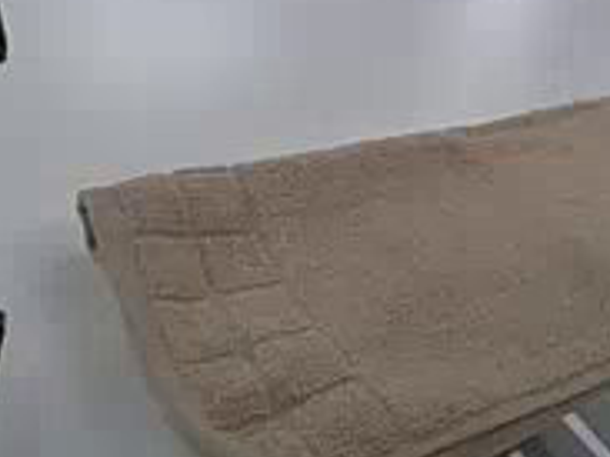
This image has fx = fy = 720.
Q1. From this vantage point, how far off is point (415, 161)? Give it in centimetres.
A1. 38.6

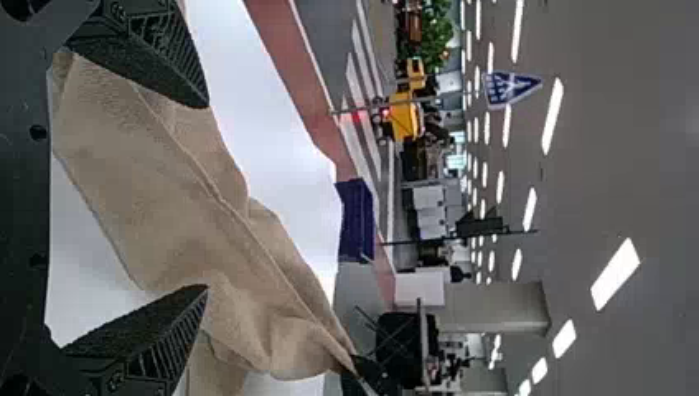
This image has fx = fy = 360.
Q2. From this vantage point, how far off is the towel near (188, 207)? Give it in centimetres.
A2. 31.7

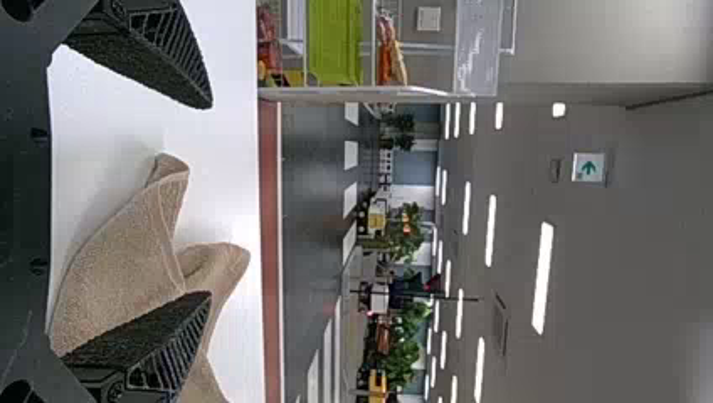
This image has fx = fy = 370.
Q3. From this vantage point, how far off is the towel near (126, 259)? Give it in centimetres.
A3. 30.8

